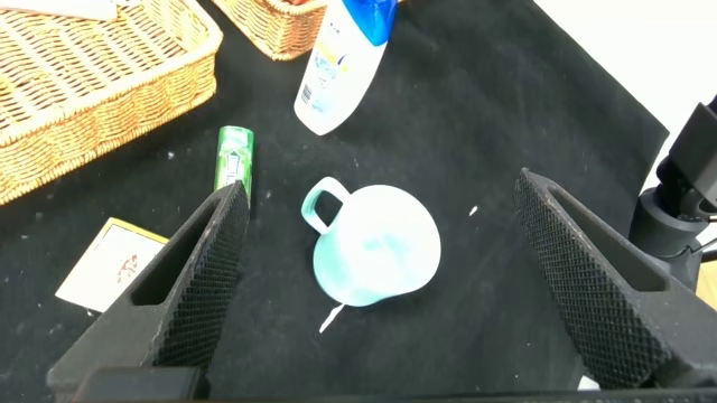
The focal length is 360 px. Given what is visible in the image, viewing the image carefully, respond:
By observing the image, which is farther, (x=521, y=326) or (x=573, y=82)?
(x=573, y=82)

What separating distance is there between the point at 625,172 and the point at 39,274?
710 millimetres

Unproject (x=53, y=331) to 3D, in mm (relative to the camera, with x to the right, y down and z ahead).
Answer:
(-199, 88, 239)

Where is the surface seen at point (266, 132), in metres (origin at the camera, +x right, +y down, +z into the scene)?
(-0.084, -0.067, 0.358)

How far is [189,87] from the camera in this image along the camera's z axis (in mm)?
322

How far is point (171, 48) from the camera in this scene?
35.3 centimetres

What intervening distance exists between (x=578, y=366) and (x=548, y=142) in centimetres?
29.3

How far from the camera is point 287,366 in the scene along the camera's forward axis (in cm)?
27.5

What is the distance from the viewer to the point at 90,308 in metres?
0.25

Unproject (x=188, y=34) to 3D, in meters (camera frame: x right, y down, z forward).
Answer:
(-0.150, -0.154, 0.333)

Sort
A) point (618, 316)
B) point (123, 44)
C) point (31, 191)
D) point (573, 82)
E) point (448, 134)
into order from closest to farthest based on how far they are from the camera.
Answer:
point (618, 316) → point (31, 191) → point (123, 44) → point (448, 134) → point (573, 82)

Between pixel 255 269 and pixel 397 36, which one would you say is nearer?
pixel 255 269

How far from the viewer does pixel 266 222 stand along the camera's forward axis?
32.0 centimetres

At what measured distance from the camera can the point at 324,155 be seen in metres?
0.37

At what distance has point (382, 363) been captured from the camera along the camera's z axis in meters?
0.30

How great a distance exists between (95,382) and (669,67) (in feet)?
2.87

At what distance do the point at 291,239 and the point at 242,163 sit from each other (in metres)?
0.08

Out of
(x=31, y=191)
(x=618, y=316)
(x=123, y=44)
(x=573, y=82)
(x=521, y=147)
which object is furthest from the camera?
(x=573, y=82)

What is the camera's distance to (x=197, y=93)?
13.25 inches

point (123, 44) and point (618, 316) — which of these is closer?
point (618, 316)

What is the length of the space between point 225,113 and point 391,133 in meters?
0.18

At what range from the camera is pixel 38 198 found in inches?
10.59

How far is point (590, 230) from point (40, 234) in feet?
1.09
